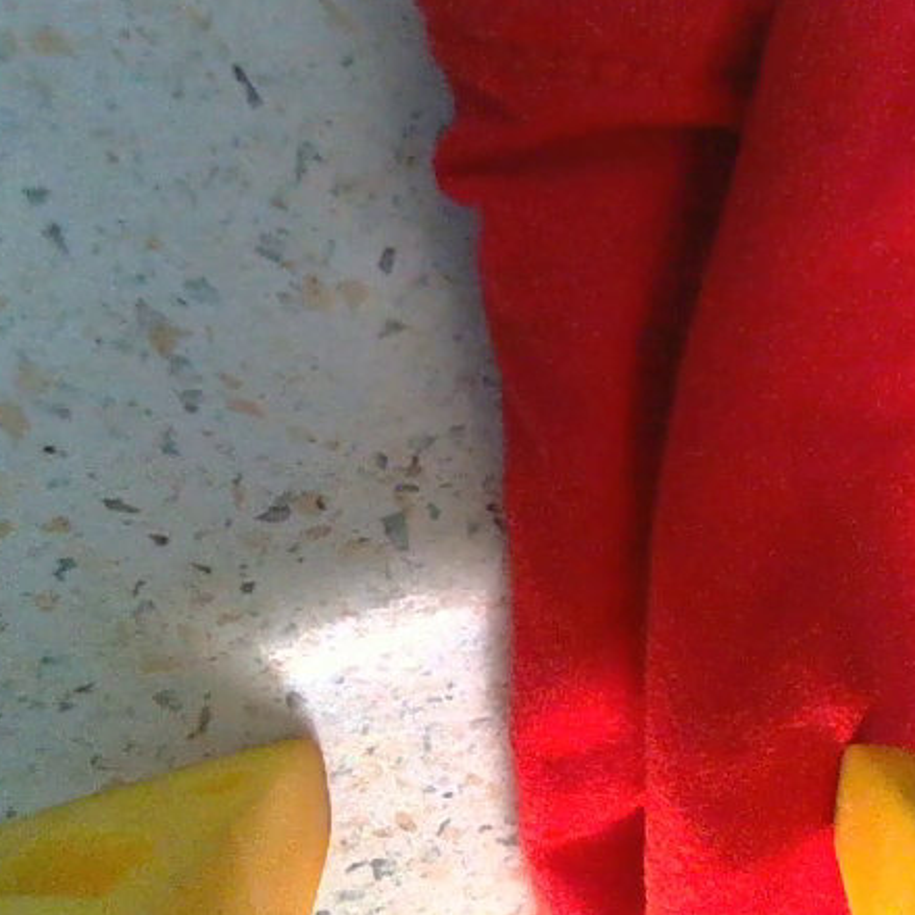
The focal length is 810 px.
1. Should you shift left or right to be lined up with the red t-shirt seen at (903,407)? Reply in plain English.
The red t-shirt seen at (903,407) is positioned to the gripper's right.
